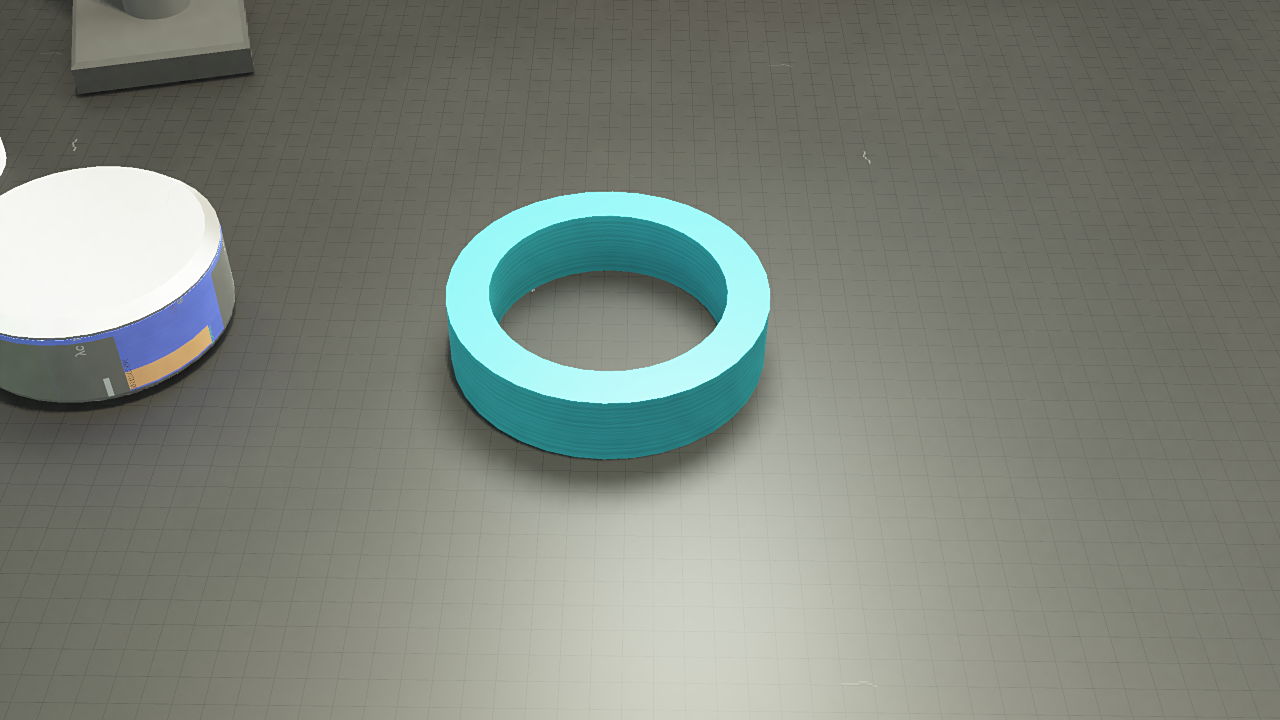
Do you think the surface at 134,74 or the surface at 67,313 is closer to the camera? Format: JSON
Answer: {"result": "surface at 67,313"}
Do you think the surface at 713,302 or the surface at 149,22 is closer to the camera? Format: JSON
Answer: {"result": "surface at 713,302"}
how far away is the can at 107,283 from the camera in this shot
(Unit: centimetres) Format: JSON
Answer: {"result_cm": 43.5}
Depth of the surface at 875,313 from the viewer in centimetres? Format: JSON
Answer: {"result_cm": 48.4}
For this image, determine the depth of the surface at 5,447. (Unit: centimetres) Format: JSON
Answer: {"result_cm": 43.3}
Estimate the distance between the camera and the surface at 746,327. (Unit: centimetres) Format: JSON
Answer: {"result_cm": 44.2}
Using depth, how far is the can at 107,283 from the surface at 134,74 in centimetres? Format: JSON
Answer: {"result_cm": 16.7}
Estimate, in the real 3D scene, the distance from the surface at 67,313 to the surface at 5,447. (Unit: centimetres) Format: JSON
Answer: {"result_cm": 4.7}
